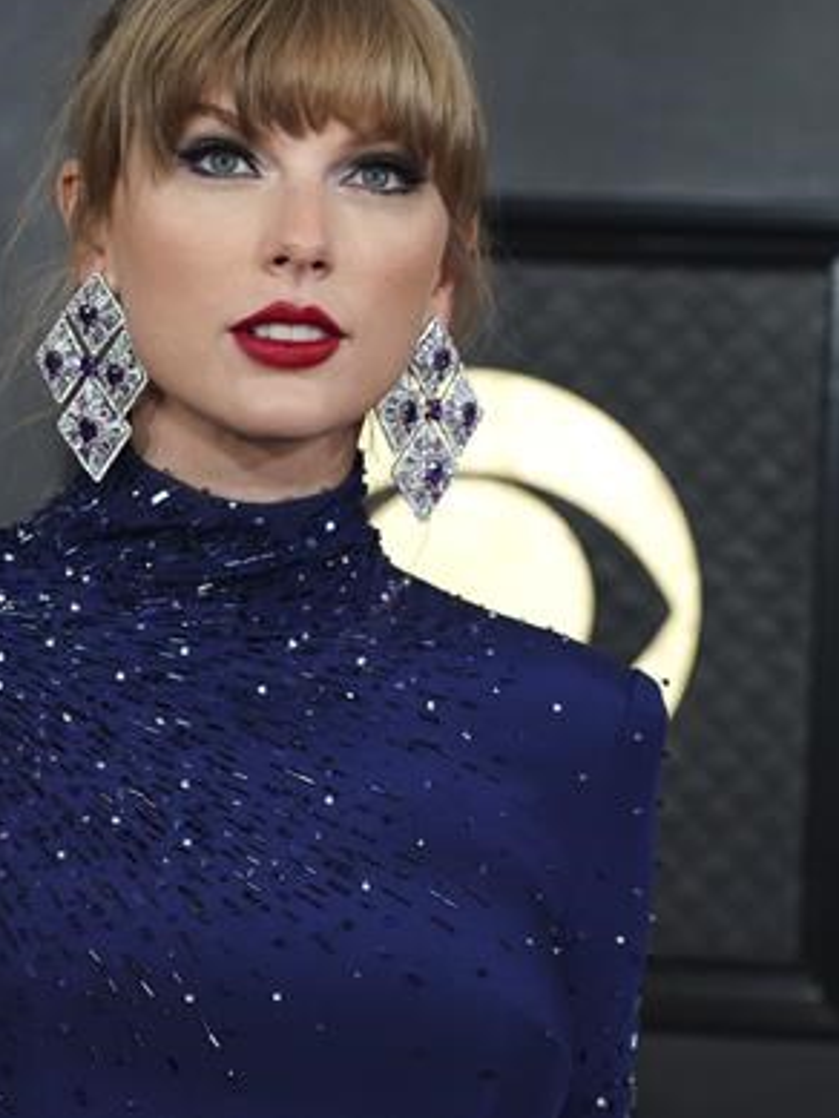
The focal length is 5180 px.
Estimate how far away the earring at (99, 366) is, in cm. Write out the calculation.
Endpoints: (96, 274), (95, 482)
Physical size ≈ 8.7 cm
Size in the image = √((96 − 95)² + (482 − 274)²) = 208 px
Distance = focal length × physical size ÷ size in the image = 5180 × 8.7 ÷ 208 = 216.7 cm
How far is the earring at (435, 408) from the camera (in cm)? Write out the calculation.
Endpoints: (439, 320), (422, 519)
Physical size ≈ 8.5 cm
Size in the image = √((439 − 422)² + (519 − 320)²) = 200 px
Distance = focal length × physical size ÷ size in the image = 5180 × 8.5 ÷ 200 = 220.2 cm
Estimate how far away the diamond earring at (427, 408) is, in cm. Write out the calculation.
Endpoints: (439, 320), (422, 519)
Physical size ≈ 8.5 cm
Size in the image = √((439 − 422)² + (519 − 320)²) = 200 px
Distance = focal length × physical size ÷ size in the image = 5180 × 8.5 ÷ 200 = 220.2 cm
